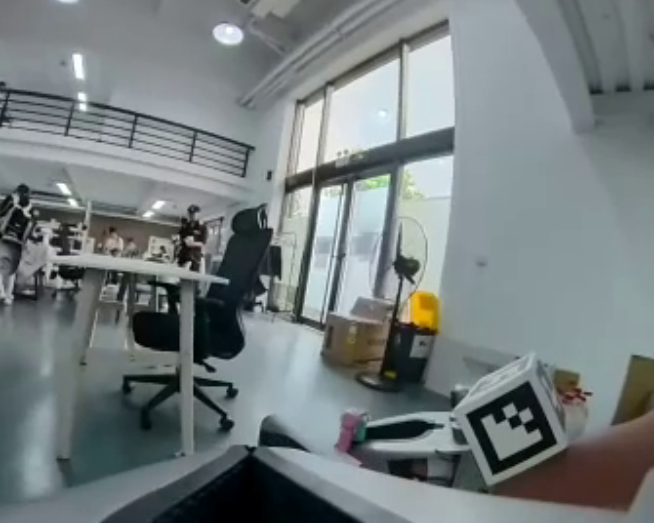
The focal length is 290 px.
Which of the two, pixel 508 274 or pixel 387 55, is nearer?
pixel 508 274

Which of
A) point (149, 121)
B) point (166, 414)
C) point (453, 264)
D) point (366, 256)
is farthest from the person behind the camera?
point (149, 121)

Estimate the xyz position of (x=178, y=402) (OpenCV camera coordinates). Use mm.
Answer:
(-787, 770, 1349)

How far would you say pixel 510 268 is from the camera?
2596 millimetres

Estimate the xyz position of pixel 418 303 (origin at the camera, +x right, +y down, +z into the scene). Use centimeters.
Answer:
(96.2, 41.8, 312.8)

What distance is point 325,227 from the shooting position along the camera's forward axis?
4.884m

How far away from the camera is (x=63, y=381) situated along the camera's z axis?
114.6 cm

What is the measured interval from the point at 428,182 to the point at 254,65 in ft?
16.332

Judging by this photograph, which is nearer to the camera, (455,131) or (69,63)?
(455,131)

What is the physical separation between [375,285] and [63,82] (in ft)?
24.091

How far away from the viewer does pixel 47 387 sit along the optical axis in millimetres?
1026

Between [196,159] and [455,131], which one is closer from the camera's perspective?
[455,131]

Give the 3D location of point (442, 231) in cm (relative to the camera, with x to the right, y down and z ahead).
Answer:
(129.3, -35.2, 341.7)

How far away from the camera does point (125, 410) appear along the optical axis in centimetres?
109.5

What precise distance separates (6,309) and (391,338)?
4.049 meters

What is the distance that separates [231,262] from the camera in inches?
62.92

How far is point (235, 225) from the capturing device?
1.681 metres

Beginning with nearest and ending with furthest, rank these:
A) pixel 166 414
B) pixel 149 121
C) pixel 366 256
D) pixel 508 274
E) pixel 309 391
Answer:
pixel 166 414
pixel 309 391
pixel 508 274
pixel 366 256
pixel 149 121

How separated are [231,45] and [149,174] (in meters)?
3.280

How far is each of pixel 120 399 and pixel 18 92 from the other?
6223mm

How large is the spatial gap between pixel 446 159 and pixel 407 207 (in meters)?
0.737

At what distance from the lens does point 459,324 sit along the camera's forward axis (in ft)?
9.193

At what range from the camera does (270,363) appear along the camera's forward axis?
2.505 metres
